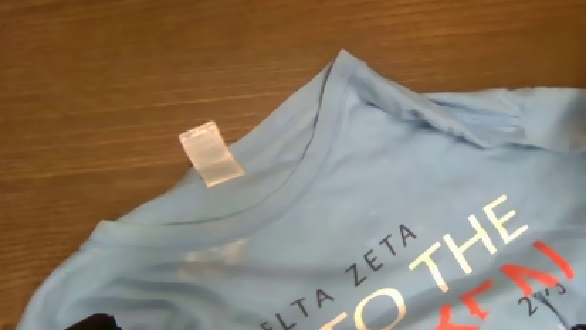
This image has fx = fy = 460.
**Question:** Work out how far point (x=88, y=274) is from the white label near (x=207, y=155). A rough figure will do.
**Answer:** About 0.11 m, straight-line.

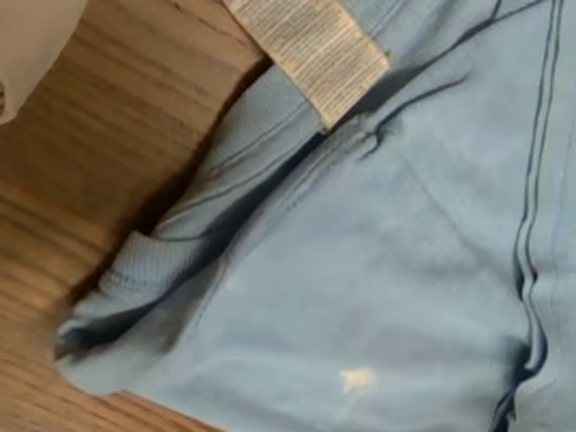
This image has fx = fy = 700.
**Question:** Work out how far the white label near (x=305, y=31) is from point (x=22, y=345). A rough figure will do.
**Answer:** About 0.13 m, straight-line.

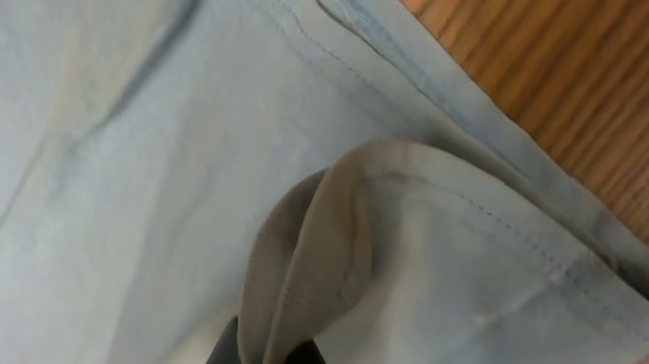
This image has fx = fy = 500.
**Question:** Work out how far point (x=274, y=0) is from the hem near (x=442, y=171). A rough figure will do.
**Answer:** About 0.08 m, straight-line.

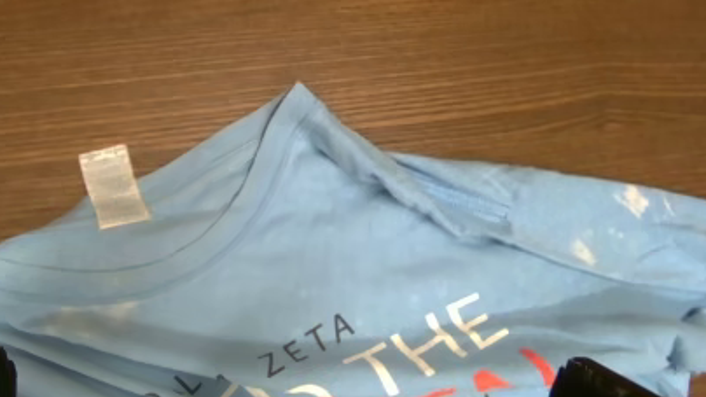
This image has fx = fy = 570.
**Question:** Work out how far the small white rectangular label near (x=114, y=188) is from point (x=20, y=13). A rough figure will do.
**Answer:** About 0.12 m, straight-line.

